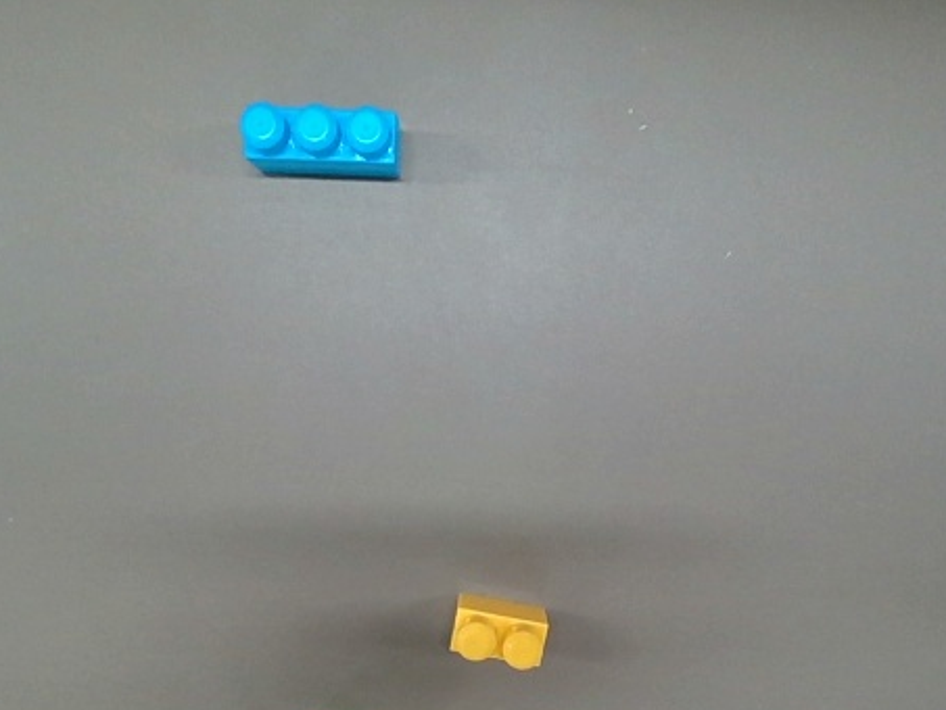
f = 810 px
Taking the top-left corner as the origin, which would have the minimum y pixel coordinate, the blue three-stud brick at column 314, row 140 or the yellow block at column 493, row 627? the blue three-stud brick
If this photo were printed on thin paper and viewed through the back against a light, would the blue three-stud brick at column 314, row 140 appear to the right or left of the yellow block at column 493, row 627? right
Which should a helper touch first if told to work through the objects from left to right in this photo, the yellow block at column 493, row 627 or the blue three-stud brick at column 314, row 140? the blue three-stud brick
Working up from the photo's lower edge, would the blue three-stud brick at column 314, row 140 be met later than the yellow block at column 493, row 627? yes
